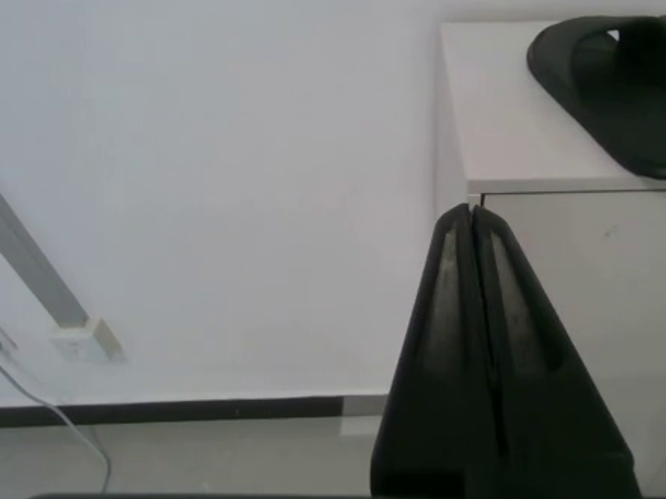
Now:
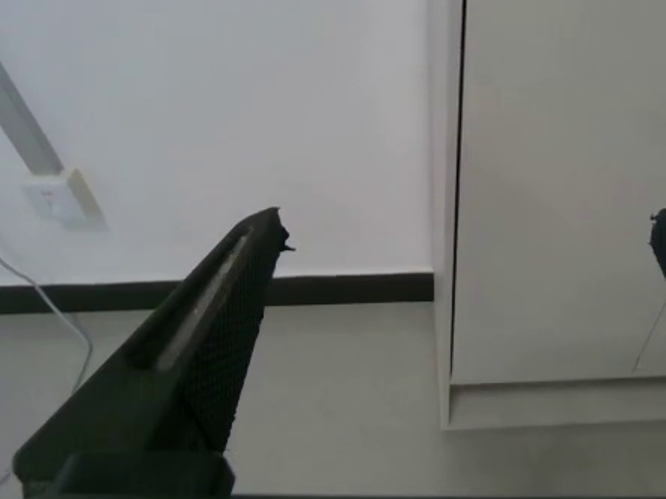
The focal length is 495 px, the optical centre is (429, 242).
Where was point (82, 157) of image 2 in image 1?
[106, 308]
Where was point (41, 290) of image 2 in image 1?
[57, 409]
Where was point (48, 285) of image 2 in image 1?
[65, 405]
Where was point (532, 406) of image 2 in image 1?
out of view
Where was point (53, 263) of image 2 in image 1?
[72, 387]
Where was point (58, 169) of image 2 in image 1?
[83, 321]
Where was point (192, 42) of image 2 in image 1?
[214, 230]
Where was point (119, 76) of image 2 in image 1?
[145, 253]
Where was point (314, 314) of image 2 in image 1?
[318, 429]
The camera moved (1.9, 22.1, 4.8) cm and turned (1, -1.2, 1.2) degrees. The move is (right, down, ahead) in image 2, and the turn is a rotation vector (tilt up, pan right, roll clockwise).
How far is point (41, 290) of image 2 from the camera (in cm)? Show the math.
In image 1: (57, 409)
Lens distortion: small
Corrected for the turn = (57, 409) rotated by (-1, 1.2, -1.2) degrees = (74, 424)
Shift in y = 424 − 290 = 134 px
Pixels from centre = 424 − 242 = 182 px
Depth = (focal length × move down − pixels from centre × move ahead) ÷ shift = (495 × 22.1 − 182 × 4.8) ÷ 134 = (10939.5 − 873.6) ÷ 134 = 10065.9 ÷ 134 = 75.1 cm
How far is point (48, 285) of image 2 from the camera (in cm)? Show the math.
In image 1: (65, 405)
Lens distortion: small
Corrected for the turn = (65, 405) rotated by (-1, 1.2, -1.2) degrees = (82, 420)
Shift in y = 420 − 285 = 135 px
Pixels from centre = 420 − 242 = 178 px
Depth = (focal length × move down − pixels from centre × move ahead) ÷ shift = (495 × 22.1 − 178 × 4.8) ÷ 135 = (10939.5 − 854.4) ÷ 135 = 10085.1 ÷ 135 = 74.7 cm
